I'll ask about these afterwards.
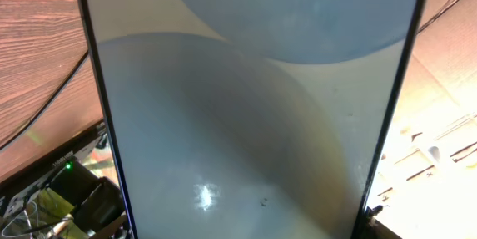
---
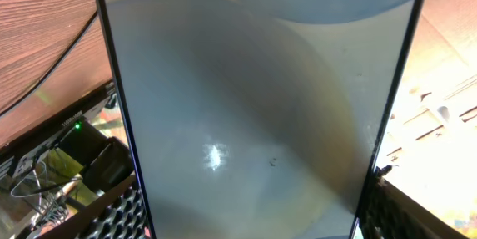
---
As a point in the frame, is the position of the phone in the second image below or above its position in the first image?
Above.
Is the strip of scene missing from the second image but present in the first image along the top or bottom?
Top.
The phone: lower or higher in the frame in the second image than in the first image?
Higher.
